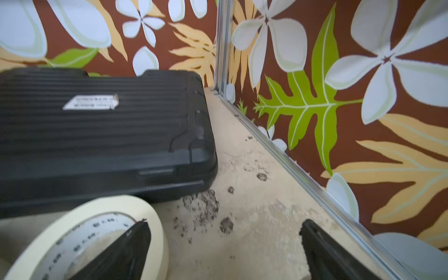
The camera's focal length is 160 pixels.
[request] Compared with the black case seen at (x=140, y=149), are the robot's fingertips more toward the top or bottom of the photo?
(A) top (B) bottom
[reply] (B)
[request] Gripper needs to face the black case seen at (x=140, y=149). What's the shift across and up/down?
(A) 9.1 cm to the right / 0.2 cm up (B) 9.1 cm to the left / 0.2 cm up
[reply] (B)
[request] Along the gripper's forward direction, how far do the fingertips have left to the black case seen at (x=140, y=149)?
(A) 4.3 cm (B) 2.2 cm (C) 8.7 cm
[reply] (C)
